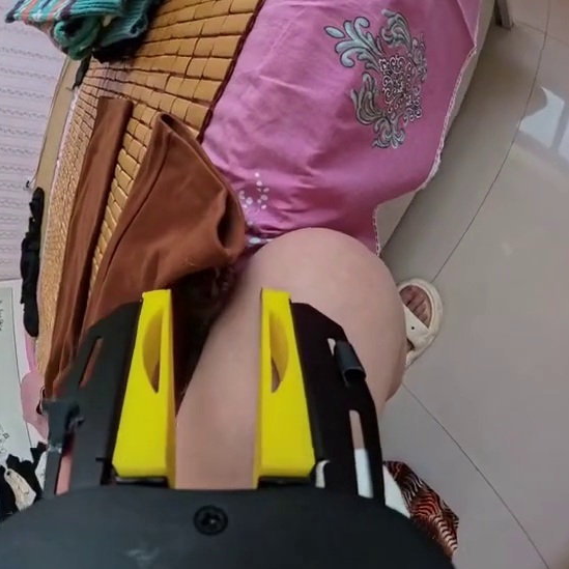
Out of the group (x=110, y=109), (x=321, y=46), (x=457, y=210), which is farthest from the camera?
(x=457, y=210)

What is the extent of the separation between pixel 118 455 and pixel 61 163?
3.159 ft

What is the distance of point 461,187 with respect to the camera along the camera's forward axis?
50.3cm

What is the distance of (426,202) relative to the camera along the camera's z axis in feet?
1.78

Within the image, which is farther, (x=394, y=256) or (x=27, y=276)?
(x=27, y=276)

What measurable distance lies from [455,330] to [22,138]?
6.860ft

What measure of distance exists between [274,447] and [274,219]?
172mm

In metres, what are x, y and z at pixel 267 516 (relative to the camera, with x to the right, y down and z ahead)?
(-0.001, 0.043, 0.044)

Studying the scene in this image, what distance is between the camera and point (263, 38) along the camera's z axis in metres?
0.17

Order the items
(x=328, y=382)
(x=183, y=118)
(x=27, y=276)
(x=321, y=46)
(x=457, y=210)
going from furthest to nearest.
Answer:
1. (x=27, y=276)
2. (x=457, y=210)
3. (x=183, y=118)
4. (x=321, y=46)
5. (x=328, y=382)

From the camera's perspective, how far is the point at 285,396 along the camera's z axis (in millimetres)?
76

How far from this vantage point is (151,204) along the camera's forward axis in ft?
0.80

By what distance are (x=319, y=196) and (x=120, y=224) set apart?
0.20 m

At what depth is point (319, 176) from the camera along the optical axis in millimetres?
205

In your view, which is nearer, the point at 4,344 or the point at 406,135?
the point at 406,135

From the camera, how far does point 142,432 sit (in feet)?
0.19

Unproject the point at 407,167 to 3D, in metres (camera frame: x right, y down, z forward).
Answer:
(0.131, -0.118, 0.280)

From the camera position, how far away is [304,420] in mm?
71

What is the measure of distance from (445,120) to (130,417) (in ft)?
1.33

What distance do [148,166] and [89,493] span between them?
26.5 cm

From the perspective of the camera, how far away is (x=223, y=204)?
18.0 centimetres

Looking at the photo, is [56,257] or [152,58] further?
[56,257]

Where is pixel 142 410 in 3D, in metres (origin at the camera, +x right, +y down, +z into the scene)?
(-0.035, 0.033, 0.064)
